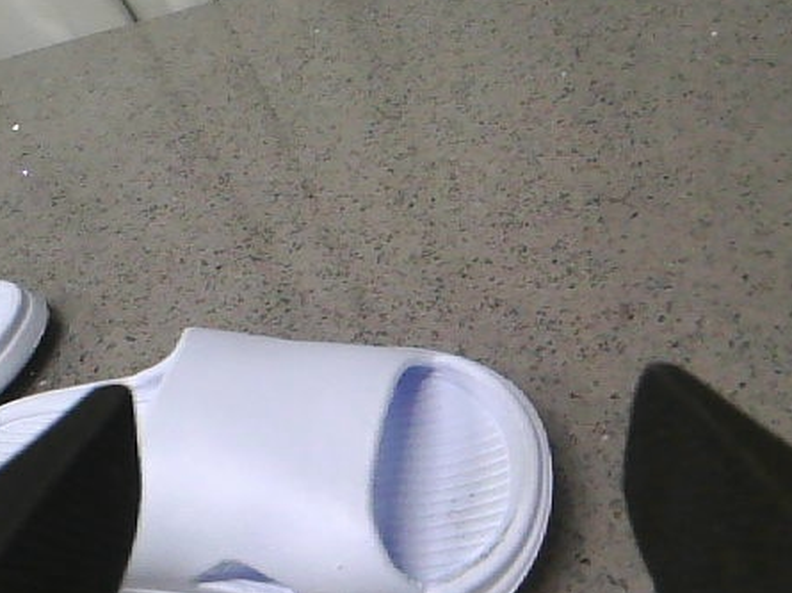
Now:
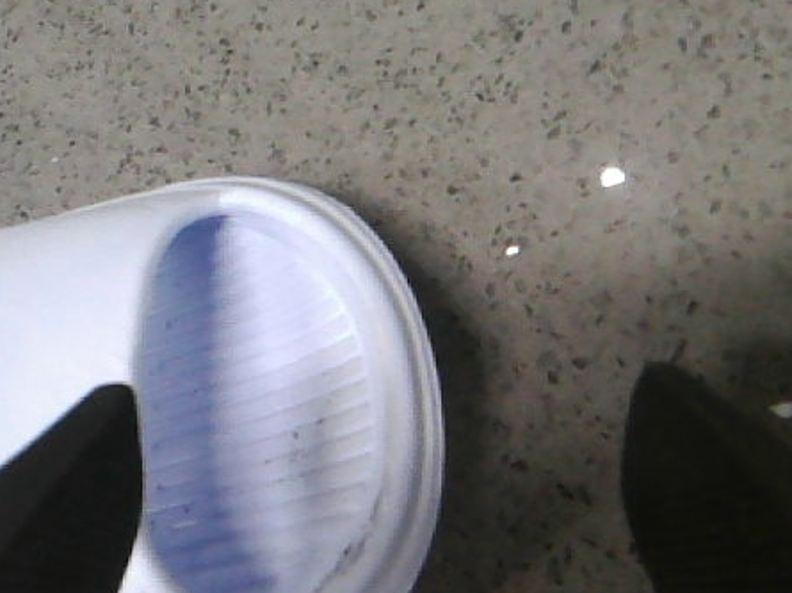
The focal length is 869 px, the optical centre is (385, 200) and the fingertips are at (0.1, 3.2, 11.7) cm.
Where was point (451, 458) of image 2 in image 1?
[551, 526]
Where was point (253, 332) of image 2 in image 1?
[437, 442]
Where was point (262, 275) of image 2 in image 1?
[448, 409]
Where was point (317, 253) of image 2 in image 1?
[488, 398]
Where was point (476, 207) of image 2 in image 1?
[585, 408]
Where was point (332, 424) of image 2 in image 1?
[479, 496]
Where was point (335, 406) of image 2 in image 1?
[483, 487]
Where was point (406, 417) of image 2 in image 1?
[531, 491]
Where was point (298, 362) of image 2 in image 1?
[462, 462]
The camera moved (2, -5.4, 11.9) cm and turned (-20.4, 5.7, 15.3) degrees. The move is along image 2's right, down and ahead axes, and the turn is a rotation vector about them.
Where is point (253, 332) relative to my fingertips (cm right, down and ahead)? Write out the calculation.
Same point in image 1: (437, 442)
Lens distortion: small
Corrected for the turn = (437, 442) rotated by (20.4, -5.7, -15.3) degrees = (370, 120)
Disparity in y = 120 - 332 = -212 px
Pixels from centre = 120 - 200 = -80 px
Depth = (focal length * move down - pixels from centre * move ahead) / disparity = (869 * (-5.4) - (-80) * 11.9) / (-212) = (-4692.6 - (-952)) / (-212) = -3740.6 / (-212) = 17.6 cm
Right of the camera = (x - centre x) * depth / focal length = (253 - 385) * 17.6 / 869 = -2.7 cm
Down from the camera = (y - centre y) * depth / focal length = (332 - 200) * 17.6 / 869 = 2.7 cm
Offset = (right, down, depth) - fingertips = (-2.7, 2.7, 17.6) - (0.1, 3.2, 11.7) = (-2.8, -0.5, 5.9) cm
Would closing now pinch that exact spot? no
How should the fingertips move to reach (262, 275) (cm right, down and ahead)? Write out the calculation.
Same point in image 1: (448, 409)
Lens distortion: small
Corrected for the turn = (448, 409) rotated by (20.4, -5.7, -15.3) degrees = (372, 86)
Disparity in y = 86 - 275 = -189 px
Pixels from centre = 86 - 200 = -114 px
Depth = (focal length * move down - pixels from centre * move ahead) / disparity = (869 * (-5.4) - (-114) * 11.9) / (-189) = (-4692.6 - (-1356.6)) / (-189) = -3336 / (-189) = 17.7 cm
Right of the camera = (x - centre x) * depth / focal length = (262 - 385) * 17.7 / 869 = -2.5 cm
Down from the camera = (y - centre y) * depth / focal length = (275 - 200) * 17.7 / 869 = 1.5 cm
Offset = (right, down, depth) - fingertips = (-2.5, 1.5, 17.7) - (0.1, 3.2, 11.7) = (-2.6, -1.7, 6.0) cm
Would closing now pinch that exact spot? no
